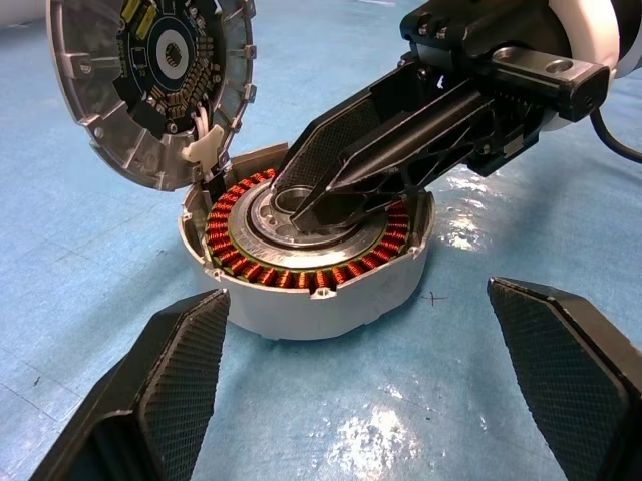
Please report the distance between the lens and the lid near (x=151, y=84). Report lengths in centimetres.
12.3 cm
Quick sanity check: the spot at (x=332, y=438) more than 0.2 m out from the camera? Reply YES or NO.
NO
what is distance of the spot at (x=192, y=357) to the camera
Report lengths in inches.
3.1 in
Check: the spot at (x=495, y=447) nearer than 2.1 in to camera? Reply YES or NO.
NO
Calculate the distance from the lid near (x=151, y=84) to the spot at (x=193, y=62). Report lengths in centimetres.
2.1 cm
